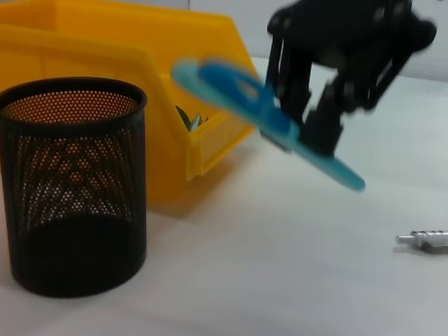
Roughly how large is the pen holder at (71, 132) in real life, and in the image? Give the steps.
True size ≈ 12.9 cm
Edge pixels: (68, 78), (68, 296)
Size in the image = 296 - 78 = 218 px
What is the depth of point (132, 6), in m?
0.53
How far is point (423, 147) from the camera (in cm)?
56.4
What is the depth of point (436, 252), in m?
0.39
